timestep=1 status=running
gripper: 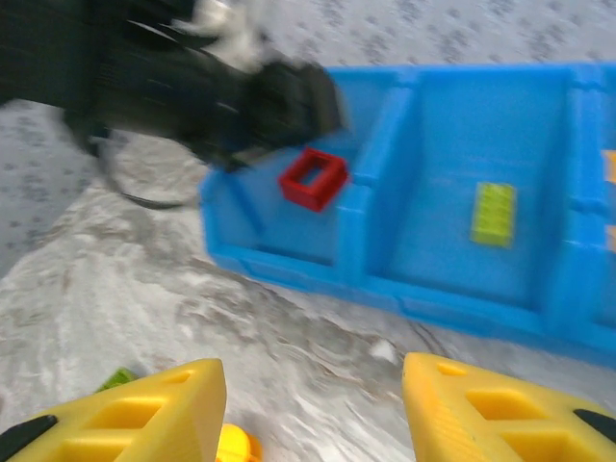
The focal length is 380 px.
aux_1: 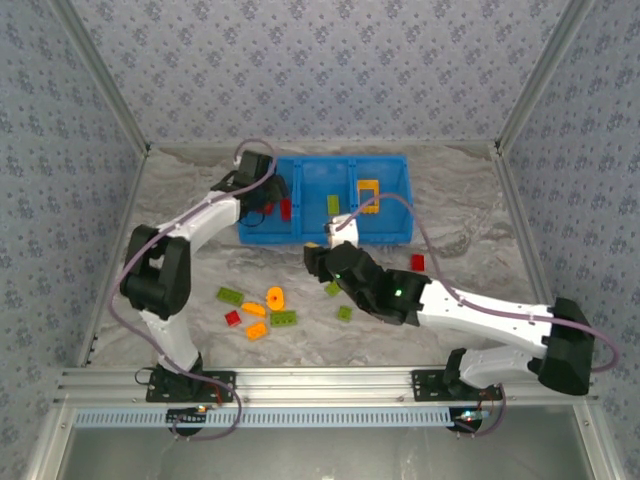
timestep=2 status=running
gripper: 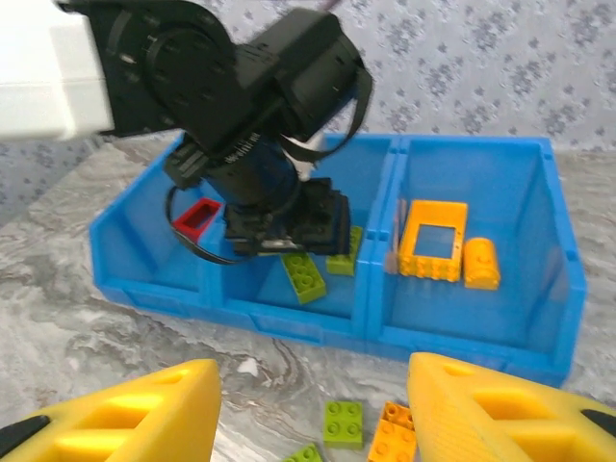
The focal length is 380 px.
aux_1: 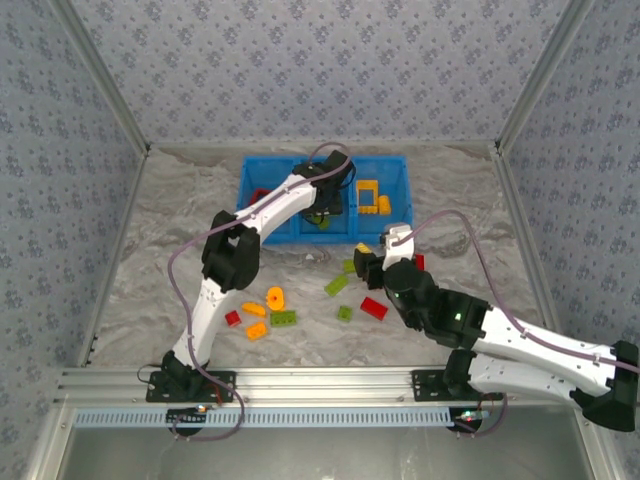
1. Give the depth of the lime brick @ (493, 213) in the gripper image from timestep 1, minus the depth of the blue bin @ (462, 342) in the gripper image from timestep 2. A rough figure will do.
58 mm
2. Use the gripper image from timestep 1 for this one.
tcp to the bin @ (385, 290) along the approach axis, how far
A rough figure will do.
about 182 mm
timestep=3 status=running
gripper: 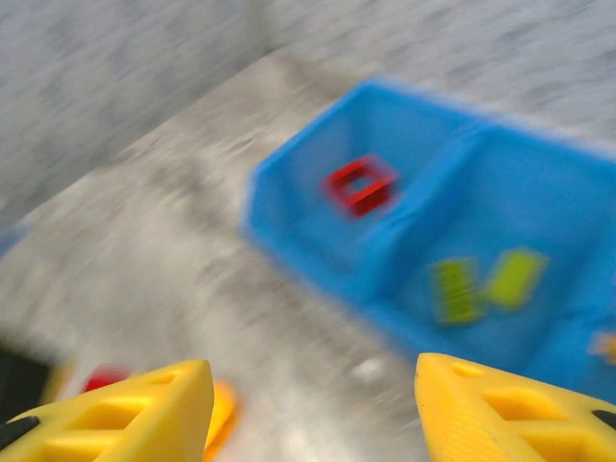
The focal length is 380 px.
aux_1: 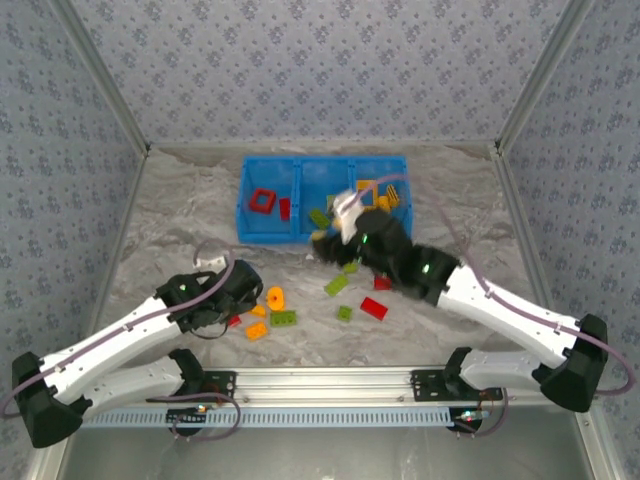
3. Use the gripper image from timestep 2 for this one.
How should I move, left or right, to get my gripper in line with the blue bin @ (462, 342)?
right
